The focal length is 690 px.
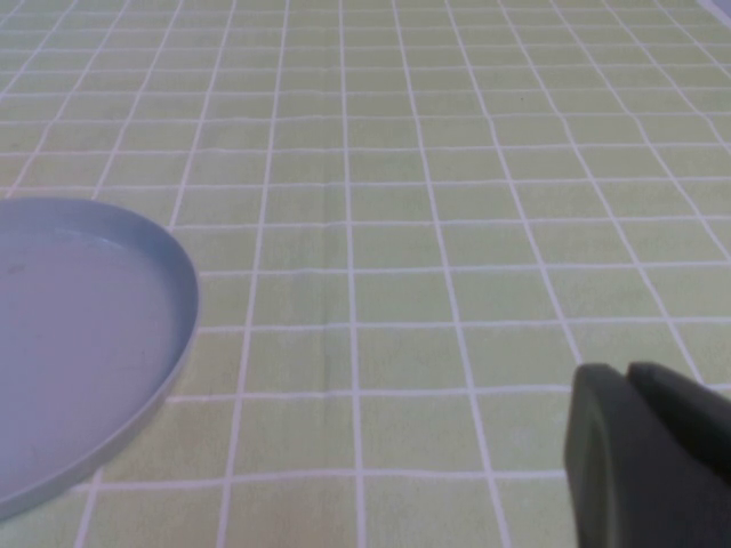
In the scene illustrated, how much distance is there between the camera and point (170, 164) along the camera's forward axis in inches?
17.25

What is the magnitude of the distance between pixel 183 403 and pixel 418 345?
0.108 m

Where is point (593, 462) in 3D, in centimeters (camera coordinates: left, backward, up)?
(-3.5, -10.7, -2.7)

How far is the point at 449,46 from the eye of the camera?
23.05 inches

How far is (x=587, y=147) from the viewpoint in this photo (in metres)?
0.460

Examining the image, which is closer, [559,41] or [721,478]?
[721,478]

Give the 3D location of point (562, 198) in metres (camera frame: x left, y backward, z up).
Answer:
(-0.119, -0.415, 0.054)

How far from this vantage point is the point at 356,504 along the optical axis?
0.851 feet

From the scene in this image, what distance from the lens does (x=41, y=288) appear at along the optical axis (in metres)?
0.343

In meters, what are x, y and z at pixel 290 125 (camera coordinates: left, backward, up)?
(0.050, -0.480, 0.113)

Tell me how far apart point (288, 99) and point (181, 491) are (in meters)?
0.326

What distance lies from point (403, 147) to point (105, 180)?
0.188m

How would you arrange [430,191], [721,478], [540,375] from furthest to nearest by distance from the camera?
[430,191], [540,375], [721,478]

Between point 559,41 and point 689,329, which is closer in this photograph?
point 689,329

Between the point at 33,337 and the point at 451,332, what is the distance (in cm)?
19.2

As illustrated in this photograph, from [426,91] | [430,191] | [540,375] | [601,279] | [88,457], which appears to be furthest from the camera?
[426,91]

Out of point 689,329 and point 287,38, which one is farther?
point 287,38

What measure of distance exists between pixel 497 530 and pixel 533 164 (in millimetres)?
260

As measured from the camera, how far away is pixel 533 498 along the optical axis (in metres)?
0.263

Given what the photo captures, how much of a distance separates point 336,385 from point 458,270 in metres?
0.101

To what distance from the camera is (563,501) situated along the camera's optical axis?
0.860 feet

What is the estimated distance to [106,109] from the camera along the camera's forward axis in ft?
1.617

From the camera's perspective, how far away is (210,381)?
11.94 inches
